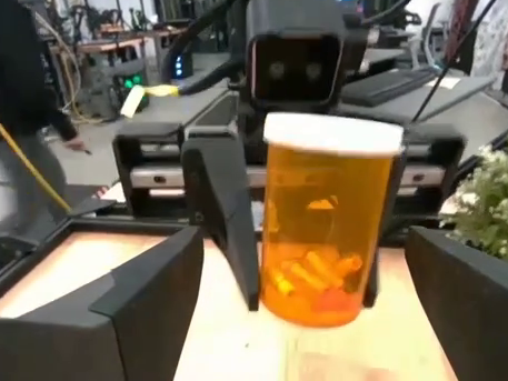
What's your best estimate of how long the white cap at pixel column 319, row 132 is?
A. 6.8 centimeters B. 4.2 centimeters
B.
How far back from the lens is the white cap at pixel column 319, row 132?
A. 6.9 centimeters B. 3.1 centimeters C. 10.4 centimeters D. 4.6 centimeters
C.
